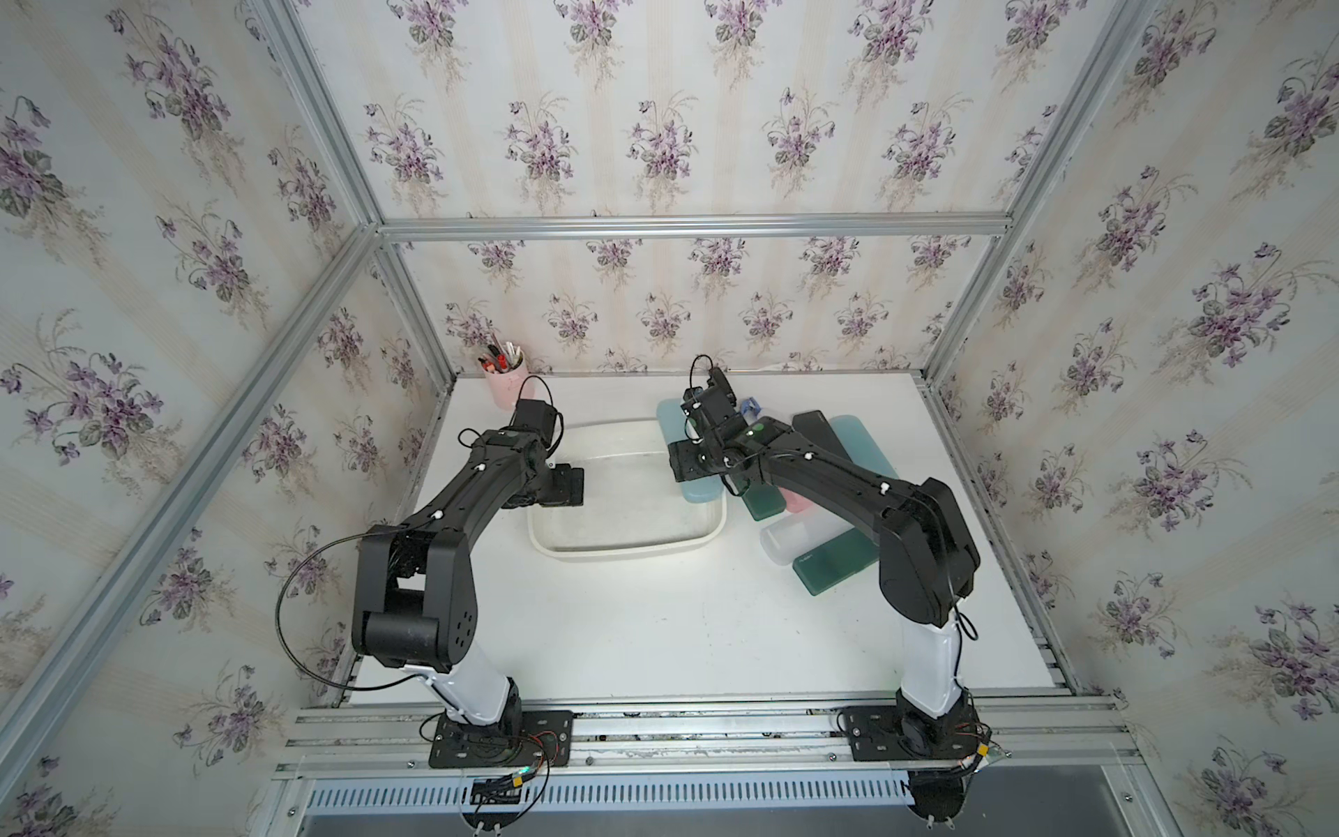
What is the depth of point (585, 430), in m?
1.032
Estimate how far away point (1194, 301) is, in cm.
66.9
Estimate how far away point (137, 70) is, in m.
0.550
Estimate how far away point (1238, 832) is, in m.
0.617
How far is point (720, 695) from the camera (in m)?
0.791
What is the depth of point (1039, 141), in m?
0.879
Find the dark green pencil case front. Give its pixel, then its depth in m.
(821, 568), 0.909 m
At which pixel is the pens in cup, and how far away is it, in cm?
(494, 360), 109.6 cm
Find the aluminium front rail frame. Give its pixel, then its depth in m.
(776, 754), 0.739 m
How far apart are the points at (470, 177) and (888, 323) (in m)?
0.928
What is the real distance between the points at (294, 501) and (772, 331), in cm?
96.9
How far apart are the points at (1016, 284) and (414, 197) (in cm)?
115.3
